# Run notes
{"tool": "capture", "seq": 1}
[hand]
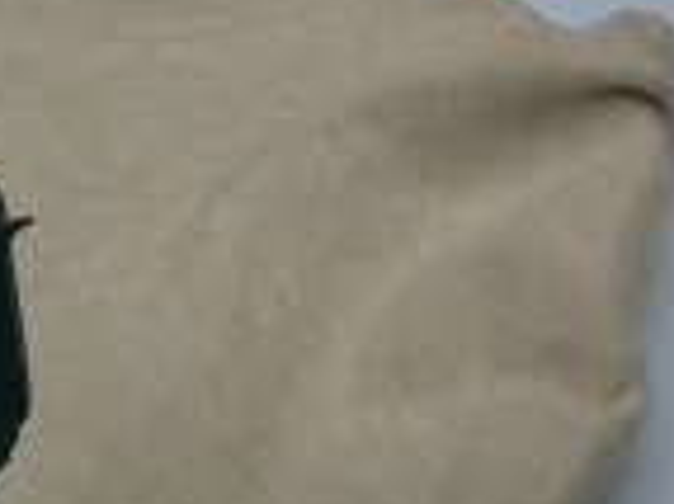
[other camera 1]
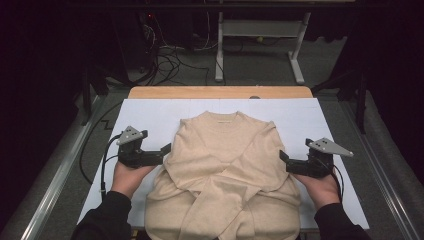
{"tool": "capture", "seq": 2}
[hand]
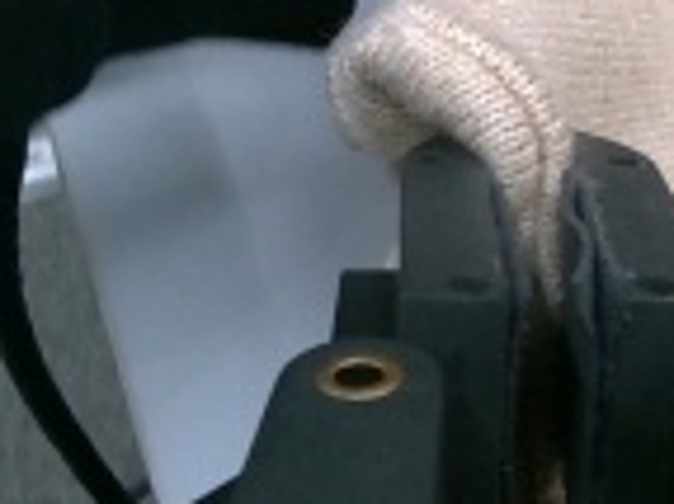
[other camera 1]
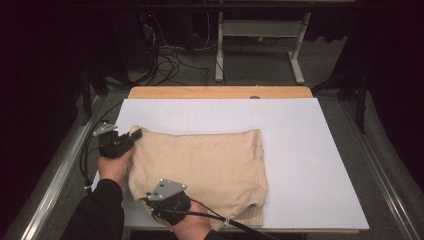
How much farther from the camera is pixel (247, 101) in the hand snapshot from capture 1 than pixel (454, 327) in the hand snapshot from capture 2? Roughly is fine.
19 centimetres
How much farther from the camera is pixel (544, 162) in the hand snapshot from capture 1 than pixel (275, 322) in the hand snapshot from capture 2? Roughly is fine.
4 centimetres
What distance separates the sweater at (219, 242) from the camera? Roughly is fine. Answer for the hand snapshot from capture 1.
approx. 23 centimetres
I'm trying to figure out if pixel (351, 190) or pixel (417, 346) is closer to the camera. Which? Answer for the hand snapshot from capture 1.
pixel (417, 346)
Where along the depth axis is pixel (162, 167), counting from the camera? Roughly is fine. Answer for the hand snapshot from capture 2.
approx. 23 centimetres
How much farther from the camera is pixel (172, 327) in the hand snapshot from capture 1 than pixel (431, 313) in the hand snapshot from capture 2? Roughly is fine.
14 centimetres
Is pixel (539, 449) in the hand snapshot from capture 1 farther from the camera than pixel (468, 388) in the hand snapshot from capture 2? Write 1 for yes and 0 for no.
1
